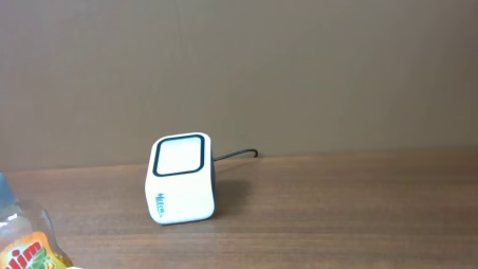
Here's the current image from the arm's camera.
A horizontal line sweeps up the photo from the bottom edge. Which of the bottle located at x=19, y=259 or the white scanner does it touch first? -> the bottle
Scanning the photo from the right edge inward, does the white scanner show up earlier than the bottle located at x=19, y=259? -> yes
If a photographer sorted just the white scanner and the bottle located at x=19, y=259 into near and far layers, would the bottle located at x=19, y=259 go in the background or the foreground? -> the foreground
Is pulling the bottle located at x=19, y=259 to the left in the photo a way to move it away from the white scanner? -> yes
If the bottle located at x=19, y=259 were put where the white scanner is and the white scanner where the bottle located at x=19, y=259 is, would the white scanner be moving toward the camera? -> yes
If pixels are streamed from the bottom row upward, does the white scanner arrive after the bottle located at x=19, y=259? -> yes
